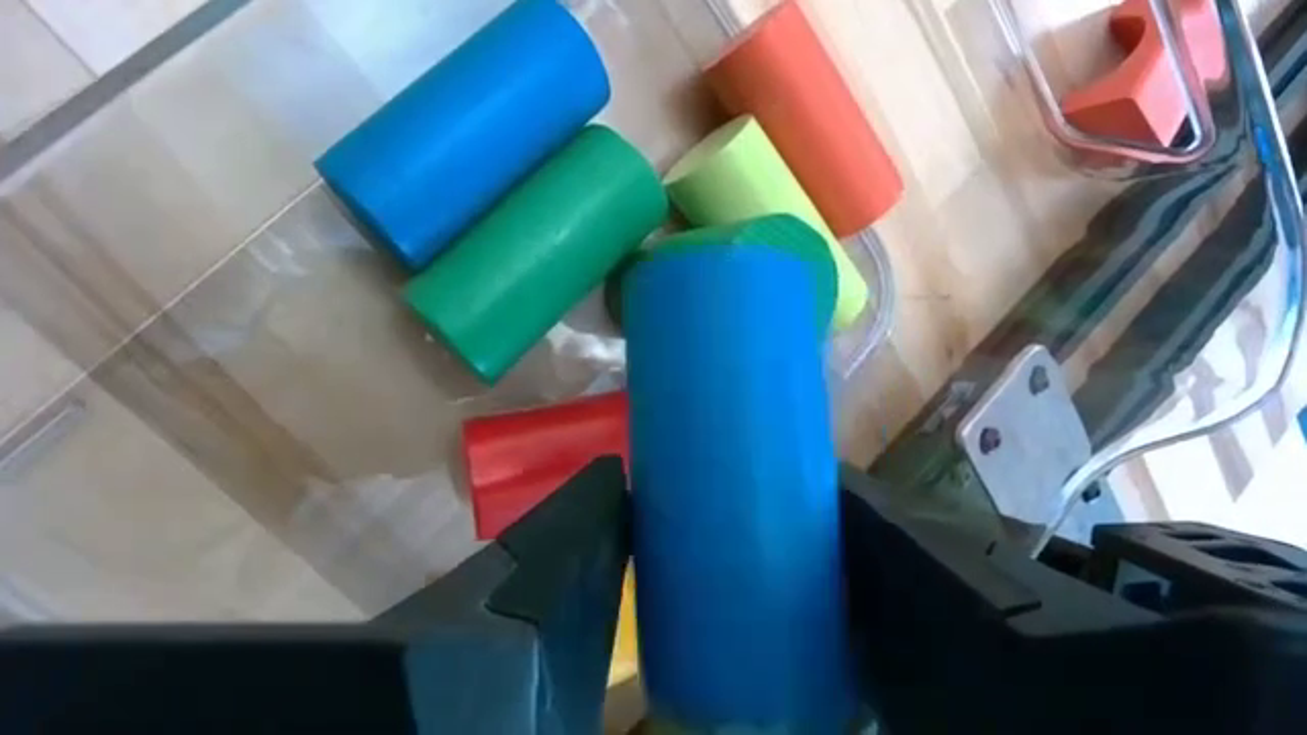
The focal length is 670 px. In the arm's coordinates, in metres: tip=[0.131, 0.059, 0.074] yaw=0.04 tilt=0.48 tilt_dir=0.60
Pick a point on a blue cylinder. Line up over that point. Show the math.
Blue cylinder: pixel (501, 103)
Where the gripper would land: (618, 422)
Gap right in the picture ~ -0.026 m
Gap up in the picture ~ 0.071 m
Picture right, in the arm's axes = (cos(yaw), sin(yaw)) = (cos(0.04), sin(0.04)) = (0.999, 0.040)
Picture up, in the arm's axes = (-sin(yaw), cos(yaw)) = (-0.040, 0.999)
Move = gap right * picture right + gap up * picture up = -0.026 * (0.999, 0.040) + 0.071 * (-0.040, 0.999) = (-0.029, 0.070) m
Target = tip + move = (0.131, 0.059) + (-0.029, 0.070) = (0.102, 0.129) m
Distance to move = sqrt((-0.029)**2 + 0.070**2) = 0.076 m
Already lined up (within 0.02 m)? 0.076 >= 0.02, so no
